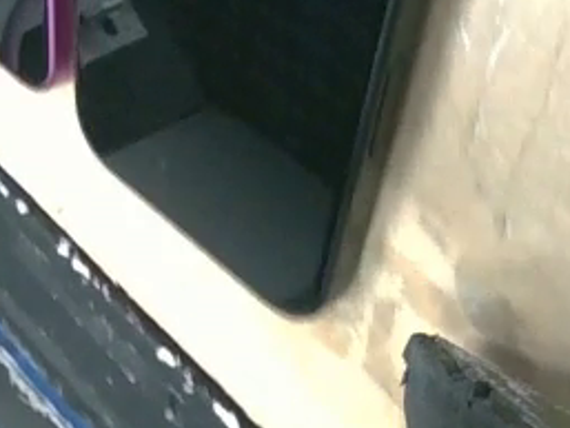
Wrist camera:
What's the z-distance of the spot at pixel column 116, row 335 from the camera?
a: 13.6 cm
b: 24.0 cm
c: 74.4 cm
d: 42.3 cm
b

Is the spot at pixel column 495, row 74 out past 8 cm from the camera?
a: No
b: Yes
b

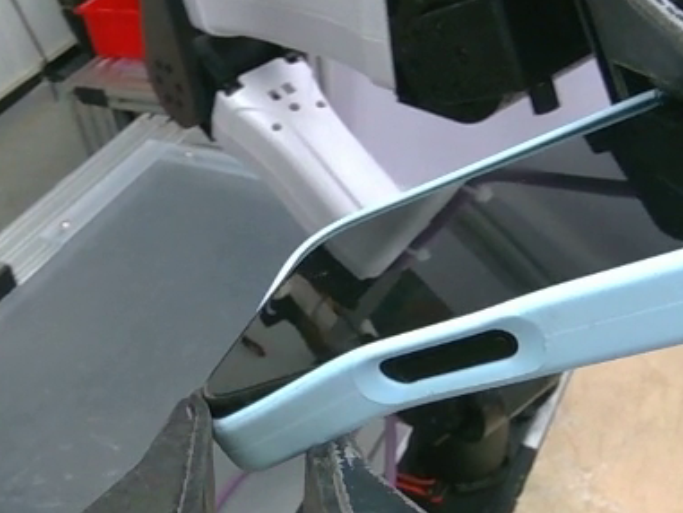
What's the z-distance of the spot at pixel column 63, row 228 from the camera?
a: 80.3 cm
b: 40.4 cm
a

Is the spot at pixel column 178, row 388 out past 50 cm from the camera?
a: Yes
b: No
a

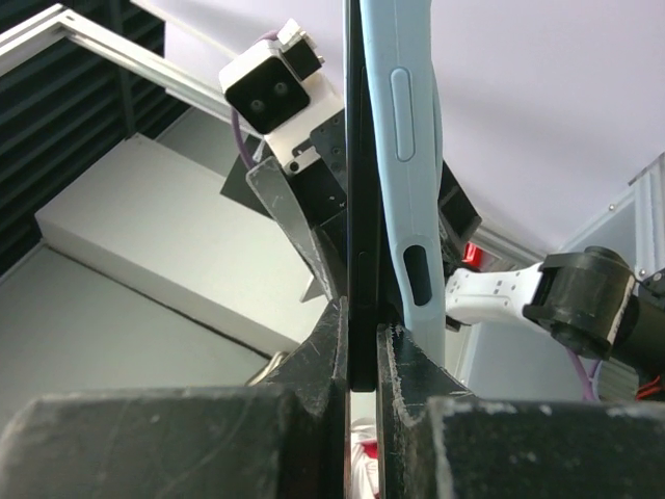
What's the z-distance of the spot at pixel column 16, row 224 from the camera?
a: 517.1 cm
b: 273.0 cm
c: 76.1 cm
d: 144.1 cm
b

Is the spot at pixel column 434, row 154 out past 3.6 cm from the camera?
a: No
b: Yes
b

